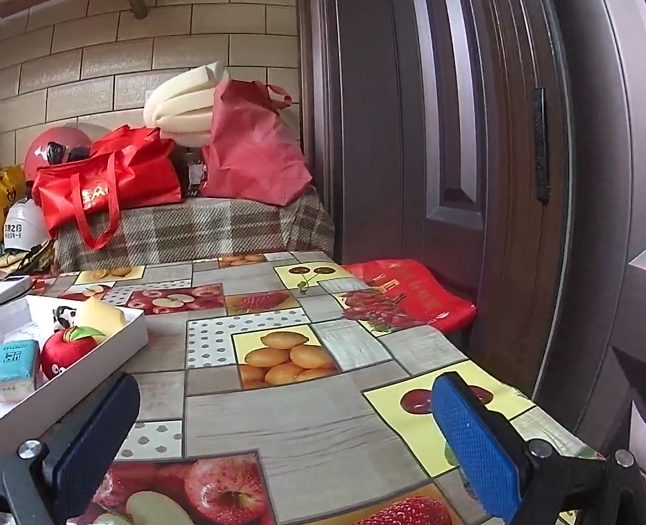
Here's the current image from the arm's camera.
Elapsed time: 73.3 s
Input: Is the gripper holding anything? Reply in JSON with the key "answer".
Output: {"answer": "no"}
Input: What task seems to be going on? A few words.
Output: Possibly sorting small items into a tray
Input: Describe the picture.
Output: Two gripper fingers reach over a table with a fruit-patterned cover, with a white tray of small items on the left, red bags at the back and a dark door on the right.
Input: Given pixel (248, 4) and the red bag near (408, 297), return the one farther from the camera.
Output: Pixel (248, 4)
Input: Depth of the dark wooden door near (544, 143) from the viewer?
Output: About 34.9 centimeters
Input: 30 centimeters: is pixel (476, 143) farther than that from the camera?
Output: Yep
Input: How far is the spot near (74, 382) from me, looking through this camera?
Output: About 24.3 centimeters
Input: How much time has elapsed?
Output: The elapsed time is 73.3 s.
